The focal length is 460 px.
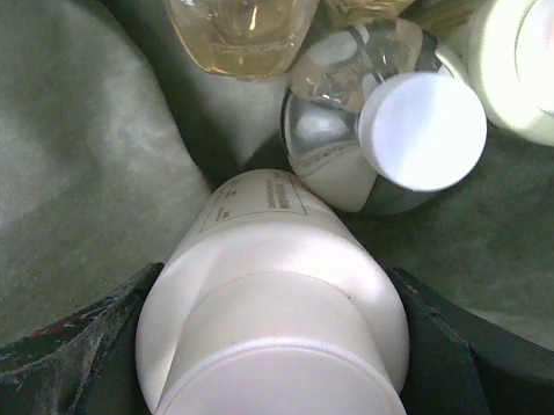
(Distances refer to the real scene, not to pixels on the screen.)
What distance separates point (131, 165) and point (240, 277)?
11.3 cm

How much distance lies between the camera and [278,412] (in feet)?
0.250

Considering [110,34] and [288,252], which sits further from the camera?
[110,34]

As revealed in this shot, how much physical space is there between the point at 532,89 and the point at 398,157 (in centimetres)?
5.7

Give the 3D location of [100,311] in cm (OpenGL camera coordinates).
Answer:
(-4.0, -2.3, -10.4)

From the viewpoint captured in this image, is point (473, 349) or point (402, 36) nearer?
point (473, 349)

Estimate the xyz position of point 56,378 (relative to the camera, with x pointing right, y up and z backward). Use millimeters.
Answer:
(-36, -28, -74)

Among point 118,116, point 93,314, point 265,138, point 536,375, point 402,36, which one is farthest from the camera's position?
point 265,138

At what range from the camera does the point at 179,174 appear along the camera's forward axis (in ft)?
0.694

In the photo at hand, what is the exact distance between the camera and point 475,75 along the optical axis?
151 mm

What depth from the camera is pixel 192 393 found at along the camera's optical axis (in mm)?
76

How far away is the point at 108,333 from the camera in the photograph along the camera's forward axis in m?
0.096

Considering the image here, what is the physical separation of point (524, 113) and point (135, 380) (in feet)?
0.471

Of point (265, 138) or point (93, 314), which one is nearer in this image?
point (93, 314)

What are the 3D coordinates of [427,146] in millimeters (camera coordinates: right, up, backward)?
(40, 16, -120)

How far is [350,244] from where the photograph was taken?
108mm

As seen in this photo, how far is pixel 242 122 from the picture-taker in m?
0.273

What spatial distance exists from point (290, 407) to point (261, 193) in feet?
0.279

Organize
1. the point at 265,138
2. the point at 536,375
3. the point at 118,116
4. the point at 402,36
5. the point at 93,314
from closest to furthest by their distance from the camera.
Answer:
the point at 536,375
the point at 93,314
the point at 402,36
the point at 118,116
the point at 265,138

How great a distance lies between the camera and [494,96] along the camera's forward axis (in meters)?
0.148

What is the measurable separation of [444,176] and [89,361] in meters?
0.097

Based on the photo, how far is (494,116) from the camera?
0.154m

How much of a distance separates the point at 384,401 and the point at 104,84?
172mm
